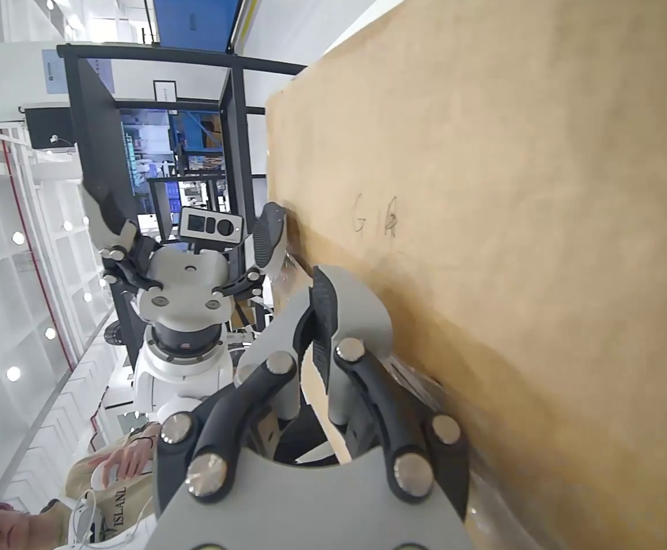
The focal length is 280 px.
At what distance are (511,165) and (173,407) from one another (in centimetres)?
33.0

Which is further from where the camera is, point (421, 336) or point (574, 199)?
point (421, 336)

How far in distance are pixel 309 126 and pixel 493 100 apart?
114 millimetres

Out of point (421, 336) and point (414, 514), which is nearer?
point (414, 514)

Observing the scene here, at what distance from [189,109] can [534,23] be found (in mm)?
1026

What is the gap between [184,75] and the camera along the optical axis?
103.56 inches

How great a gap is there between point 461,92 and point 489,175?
0.024 metres

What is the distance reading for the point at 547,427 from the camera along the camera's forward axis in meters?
0.064

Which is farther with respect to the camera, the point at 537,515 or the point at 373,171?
the point at 373,171

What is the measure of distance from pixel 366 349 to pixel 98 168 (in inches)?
28.93

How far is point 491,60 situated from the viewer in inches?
2.40

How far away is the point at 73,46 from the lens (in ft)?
1.459

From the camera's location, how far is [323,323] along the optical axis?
4.14 inches

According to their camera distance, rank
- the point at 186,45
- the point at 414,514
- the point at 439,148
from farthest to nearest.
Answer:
the point at 186,45 → the point at 439,148 → the point at 414,514

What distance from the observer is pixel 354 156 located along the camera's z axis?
0.119 meters

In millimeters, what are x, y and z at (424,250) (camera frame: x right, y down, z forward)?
(30, -7, 91)

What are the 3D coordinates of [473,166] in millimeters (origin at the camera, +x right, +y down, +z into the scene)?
(36, -27, 70)

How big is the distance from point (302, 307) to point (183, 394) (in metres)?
0.241

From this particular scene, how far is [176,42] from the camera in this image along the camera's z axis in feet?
7.788

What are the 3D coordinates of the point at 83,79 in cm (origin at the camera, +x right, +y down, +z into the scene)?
(-50.1, -39.1, 50.0)

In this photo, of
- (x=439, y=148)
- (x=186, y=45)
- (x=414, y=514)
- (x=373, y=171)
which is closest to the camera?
(x=414, y=514)

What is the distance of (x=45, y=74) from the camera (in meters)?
2.297

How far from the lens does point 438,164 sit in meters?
0.080
